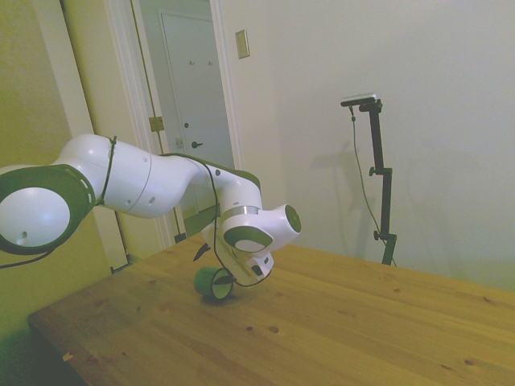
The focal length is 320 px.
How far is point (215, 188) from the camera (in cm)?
71.0
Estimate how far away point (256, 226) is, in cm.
65.8
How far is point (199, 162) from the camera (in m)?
0.63
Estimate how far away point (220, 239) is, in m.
0.81
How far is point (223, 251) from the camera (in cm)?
82.4
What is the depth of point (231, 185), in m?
0.70
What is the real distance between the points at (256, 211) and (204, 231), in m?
0.21
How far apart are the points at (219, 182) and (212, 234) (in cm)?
18.6
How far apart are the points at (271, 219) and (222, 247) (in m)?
0.20
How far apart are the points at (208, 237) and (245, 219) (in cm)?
20.9
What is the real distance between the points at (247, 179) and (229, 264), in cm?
25.2
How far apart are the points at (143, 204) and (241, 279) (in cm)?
41.9
